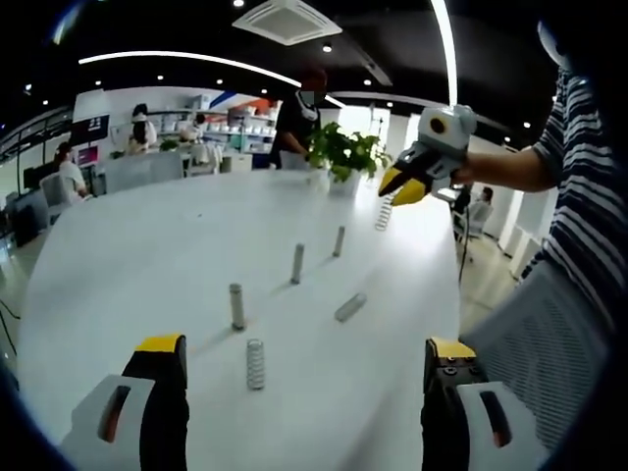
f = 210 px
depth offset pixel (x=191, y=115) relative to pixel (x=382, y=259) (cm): 305.5
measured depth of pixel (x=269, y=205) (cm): 62.6
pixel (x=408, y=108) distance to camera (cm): 388.2
